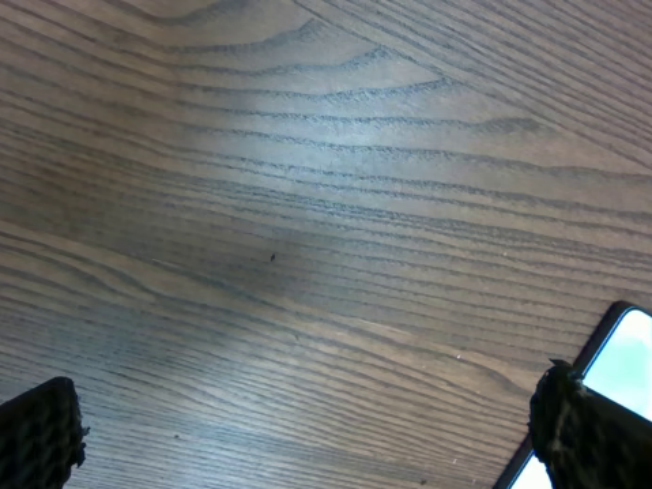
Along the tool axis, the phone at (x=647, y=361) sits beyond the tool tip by 5 inches.
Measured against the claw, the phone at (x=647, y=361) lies right.
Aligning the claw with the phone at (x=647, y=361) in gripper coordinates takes 8 inches to the right and 4 inches down.
